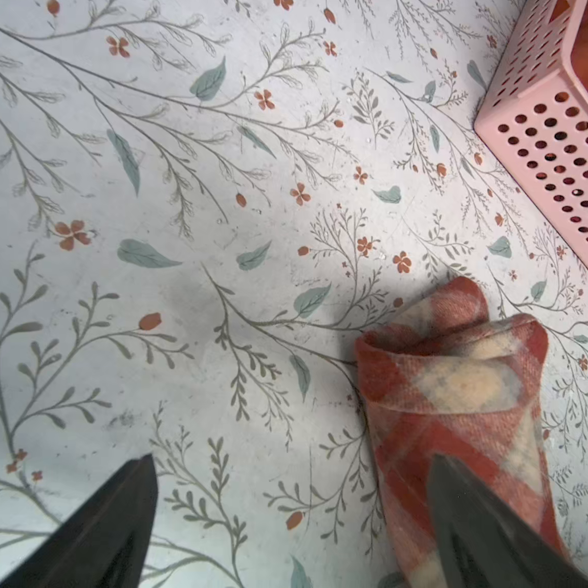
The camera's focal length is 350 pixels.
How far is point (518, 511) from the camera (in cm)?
18.5
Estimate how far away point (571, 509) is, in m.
0.301
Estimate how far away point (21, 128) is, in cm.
16.6
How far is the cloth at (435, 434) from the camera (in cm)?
20.1
